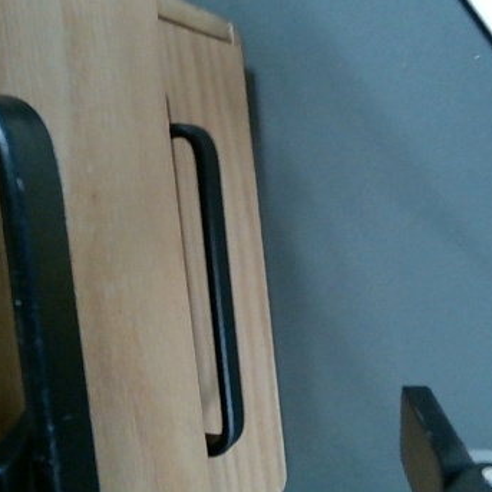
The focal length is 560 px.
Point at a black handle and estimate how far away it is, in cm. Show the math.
Position in the image: (198, 138)
Endpoints: (192, 126), (229, 448)
Apparent size = √((229 − 192)² + (448 − 126)²) = 324 px
True size ≈ 15.8 cm
Distance = focal length × true size ÷ apparent size = 560 × 15.8 ÷ 324 = 27.3 cm
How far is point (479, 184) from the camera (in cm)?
33.6
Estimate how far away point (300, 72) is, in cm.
37.4
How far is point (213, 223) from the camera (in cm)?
26.7
